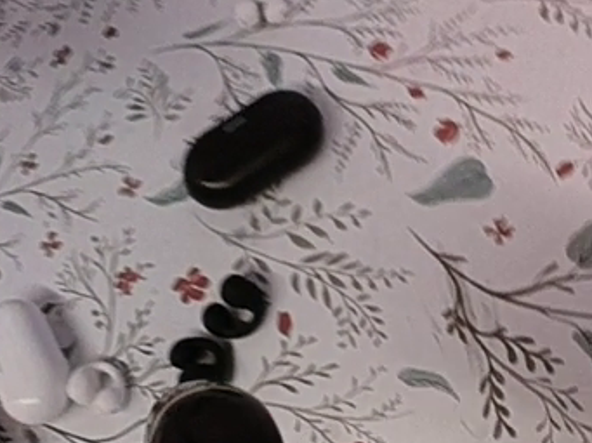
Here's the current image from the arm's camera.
Question: Measure the small black earbud at 230,320 for me, longest side. Answer in metres. Just the number.
Answer: 0.028

Question: Estimate the small black earbud at 230,320's real width, not how big it looks in the image. Answer in metres. Just the number.
Answer: 0.020

